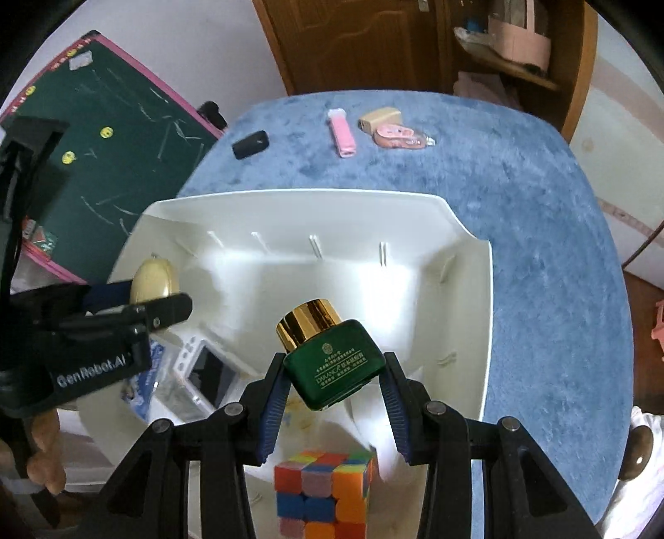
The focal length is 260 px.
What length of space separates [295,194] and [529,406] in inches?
9.52

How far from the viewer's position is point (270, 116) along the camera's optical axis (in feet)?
1.394

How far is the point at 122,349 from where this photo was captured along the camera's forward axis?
78 mm

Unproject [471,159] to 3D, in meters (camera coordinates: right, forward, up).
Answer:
(0.175, 0.271, 0.144)

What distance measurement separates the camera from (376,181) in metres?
0.276

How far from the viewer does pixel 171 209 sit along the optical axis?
21.8 centimetres

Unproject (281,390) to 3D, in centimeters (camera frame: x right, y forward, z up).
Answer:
(-2.1, 9.3, -4.8)

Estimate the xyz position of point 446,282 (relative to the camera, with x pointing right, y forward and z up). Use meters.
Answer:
(0.092, 0.191, -0.009)

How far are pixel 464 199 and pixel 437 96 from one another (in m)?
0.282

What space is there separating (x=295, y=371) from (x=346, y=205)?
0.371 ft

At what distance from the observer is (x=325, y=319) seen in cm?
10.6

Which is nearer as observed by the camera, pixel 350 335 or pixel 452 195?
pixel 350 335

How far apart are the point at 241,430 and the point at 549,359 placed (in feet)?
0.750

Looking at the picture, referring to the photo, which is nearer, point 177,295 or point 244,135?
point 177,295

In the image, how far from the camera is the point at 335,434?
0.161 metres

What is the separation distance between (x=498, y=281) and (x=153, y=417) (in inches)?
13.02

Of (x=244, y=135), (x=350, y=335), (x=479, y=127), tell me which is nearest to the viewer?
(x=350, y=335)

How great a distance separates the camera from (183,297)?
5.74 inches

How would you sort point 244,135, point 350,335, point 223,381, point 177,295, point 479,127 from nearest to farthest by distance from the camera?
point 350,335, point 177,295, point 223,381, point 479,127, point 244,135

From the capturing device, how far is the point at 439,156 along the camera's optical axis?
28.1 cm

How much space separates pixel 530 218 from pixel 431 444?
26.8cm

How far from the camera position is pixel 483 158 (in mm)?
269

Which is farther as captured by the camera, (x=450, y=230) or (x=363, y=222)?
(x=363, y=222)
